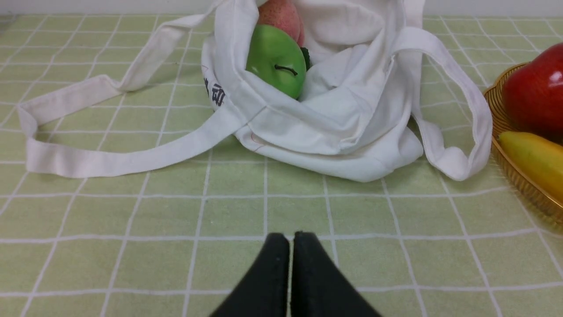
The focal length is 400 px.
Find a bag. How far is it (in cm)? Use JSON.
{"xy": [337, 133], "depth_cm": 29.3}
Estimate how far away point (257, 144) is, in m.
0.301
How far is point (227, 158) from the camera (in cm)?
33.8
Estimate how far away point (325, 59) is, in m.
0.408
